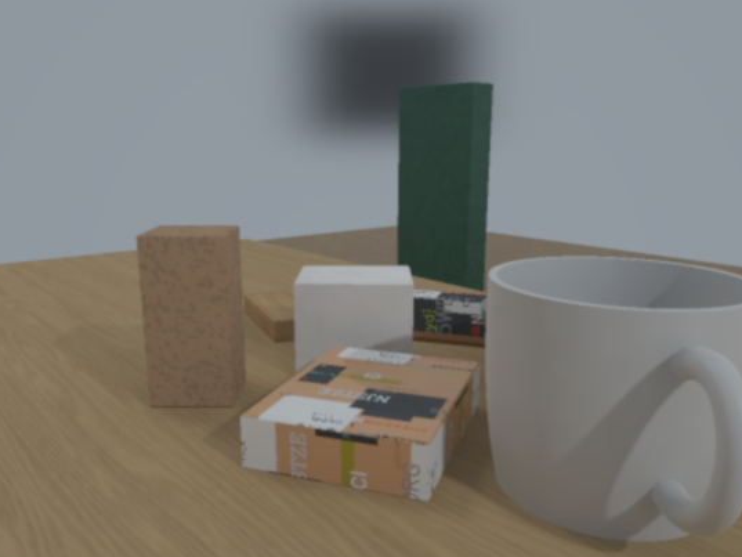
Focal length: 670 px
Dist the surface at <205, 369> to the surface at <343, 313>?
About 0.081 m
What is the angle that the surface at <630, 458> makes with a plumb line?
About 6°
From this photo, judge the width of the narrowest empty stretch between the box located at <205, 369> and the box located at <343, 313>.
About 0.028 m
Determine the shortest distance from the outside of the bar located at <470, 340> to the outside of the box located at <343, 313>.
About 0.020 m
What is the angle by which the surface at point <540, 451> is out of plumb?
About 6°
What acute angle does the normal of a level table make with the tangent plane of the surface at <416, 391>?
About 90°
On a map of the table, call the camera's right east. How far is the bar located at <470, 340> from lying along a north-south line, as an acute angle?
About 71°
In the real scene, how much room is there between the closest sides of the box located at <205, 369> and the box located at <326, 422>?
About 0.036 m
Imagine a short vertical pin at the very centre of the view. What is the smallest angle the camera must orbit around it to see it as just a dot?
About 78°
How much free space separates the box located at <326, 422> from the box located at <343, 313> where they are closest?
About 0.015 m
